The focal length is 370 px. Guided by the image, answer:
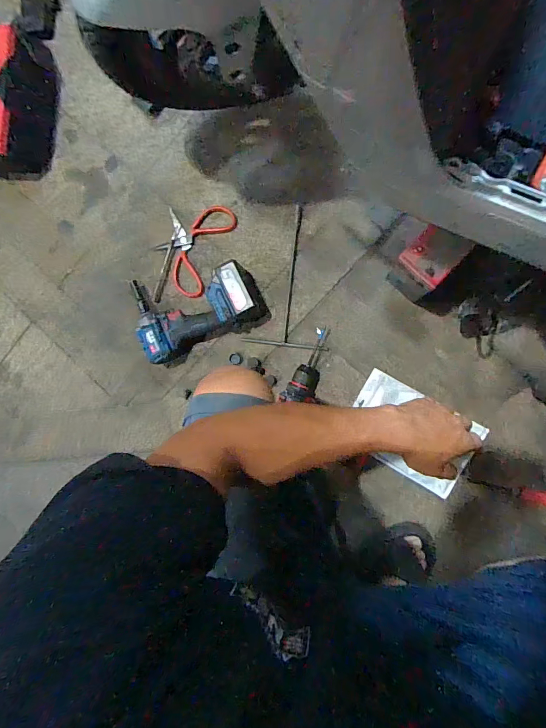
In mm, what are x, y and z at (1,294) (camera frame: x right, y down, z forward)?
(-622, -159, 855)

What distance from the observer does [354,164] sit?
0.714 meters

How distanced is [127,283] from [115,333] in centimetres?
11.0

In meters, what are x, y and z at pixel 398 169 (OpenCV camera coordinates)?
(0.230, -0.357, 0.688)

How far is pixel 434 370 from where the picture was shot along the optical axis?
0.729m

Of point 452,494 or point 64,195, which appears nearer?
point 452,494

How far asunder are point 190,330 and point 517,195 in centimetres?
57.9

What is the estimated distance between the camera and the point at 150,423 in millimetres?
812

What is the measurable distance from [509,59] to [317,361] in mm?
505

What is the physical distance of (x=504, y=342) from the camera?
70.0cm

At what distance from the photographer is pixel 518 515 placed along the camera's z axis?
2.296 ft

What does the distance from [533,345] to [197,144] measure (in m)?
0.778

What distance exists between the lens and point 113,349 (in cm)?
81.4

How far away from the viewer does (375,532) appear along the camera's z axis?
0.721m

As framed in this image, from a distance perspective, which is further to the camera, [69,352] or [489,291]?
[69,352]

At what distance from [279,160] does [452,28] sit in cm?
40.2

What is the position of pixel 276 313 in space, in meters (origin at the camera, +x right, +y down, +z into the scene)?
(0.006, -0.103, 0.763)

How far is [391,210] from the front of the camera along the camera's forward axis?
2.338ft

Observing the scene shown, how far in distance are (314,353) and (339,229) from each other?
0.251m

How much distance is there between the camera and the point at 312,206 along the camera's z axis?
0.750 m
